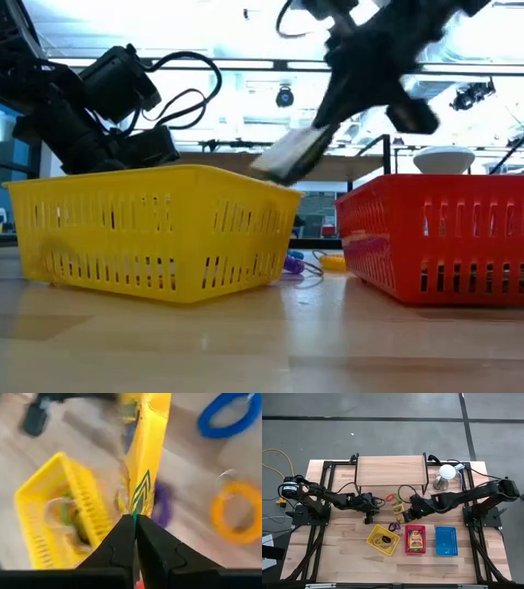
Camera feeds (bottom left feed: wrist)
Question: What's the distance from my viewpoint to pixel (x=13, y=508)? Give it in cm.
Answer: 40.3 cm

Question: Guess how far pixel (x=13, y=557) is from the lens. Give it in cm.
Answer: 40.5 cm

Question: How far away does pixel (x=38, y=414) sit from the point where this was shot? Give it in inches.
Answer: 9.0 in

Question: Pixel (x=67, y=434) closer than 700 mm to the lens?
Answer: yes

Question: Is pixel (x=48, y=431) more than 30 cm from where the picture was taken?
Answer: yes

